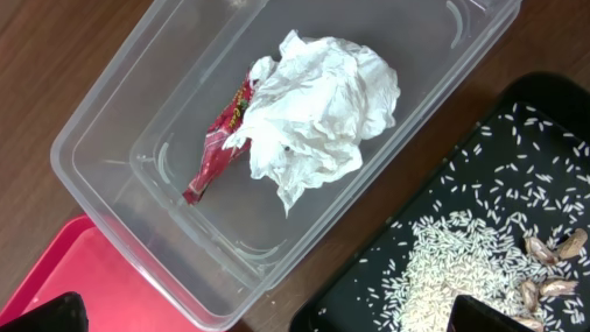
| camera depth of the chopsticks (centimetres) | Not in this picture |
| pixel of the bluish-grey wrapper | Can't see any bluish-grey wrapper |
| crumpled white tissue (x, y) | <318, 117> |
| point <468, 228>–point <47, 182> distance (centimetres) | 40.7 |
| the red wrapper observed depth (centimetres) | 32.5 |
